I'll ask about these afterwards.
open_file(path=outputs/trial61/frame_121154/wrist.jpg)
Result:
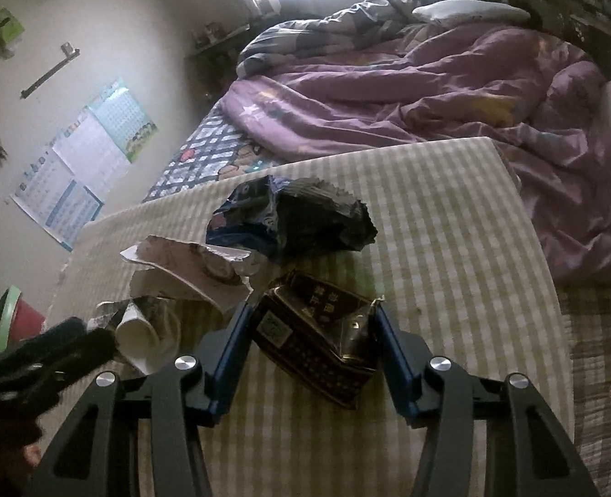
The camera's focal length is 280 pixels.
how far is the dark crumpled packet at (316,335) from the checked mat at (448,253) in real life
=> Roughly 9.4 cm.
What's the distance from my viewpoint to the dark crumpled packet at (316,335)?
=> It's roughly 10.3 cm from the lens.
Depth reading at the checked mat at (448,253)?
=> The camera is 14.7 cm from the checked mat at (448,253).
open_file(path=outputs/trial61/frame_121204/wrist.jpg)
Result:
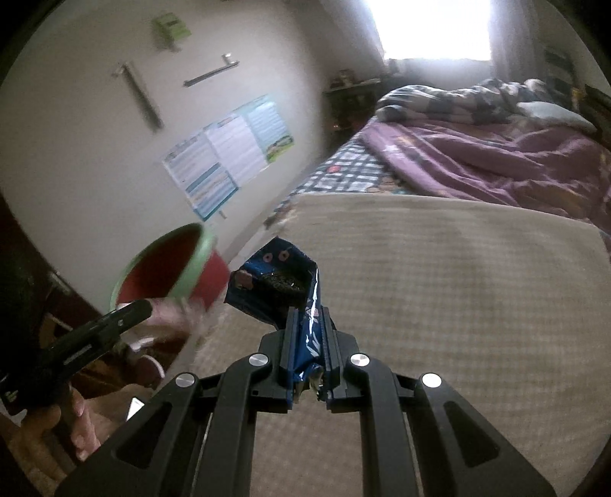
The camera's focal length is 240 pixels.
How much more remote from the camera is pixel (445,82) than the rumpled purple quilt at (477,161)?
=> It's 88.4 cm deeper.
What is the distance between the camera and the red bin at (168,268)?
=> That's 43.7 cm.
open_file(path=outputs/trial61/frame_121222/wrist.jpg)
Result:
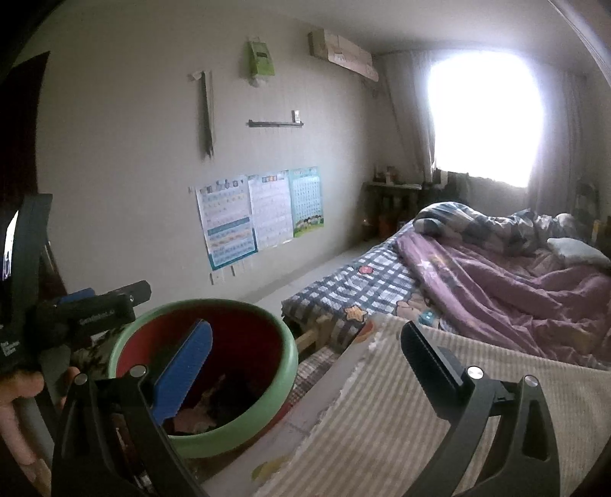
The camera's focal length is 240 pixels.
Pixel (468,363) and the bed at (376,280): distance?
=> About 86.6 cm.
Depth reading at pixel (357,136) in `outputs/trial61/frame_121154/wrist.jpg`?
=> 71.6 cm.
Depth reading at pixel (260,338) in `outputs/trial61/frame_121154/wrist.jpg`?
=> Maybe 11.1 cm.
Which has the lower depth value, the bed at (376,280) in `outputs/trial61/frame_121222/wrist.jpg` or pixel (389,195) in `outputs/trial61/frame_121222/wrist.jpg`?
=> That would be the bed at (376,280) in `outputs/trial61/frame_121222/wrist.jpg`.
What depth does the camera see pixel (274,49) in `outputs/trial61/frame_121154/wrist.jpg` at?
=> Its depth is about 121.1 cm.
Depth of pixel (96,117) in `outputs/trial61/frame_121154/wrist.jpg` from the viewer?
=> Approximately 133.5 cm.
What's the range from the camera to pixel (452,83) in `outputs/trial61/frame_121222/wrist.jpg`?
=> 174.0 cm from the camera.
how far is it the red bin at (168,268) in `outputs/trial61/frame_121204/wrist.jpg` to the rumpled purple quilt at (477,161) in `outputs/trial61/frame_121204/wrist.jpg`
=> 116.0 cm
